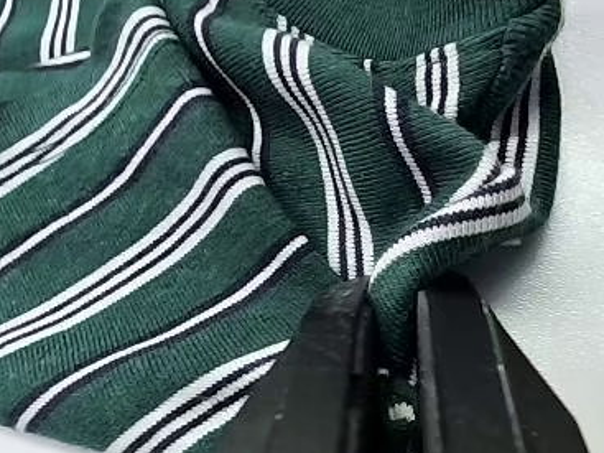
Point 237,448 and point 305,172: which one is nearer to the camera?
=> point 237,448
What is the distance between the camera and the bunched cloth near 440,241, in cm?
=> approximately 7.8 cm
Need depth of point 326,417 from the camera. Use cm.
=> approximately 5.9 cm
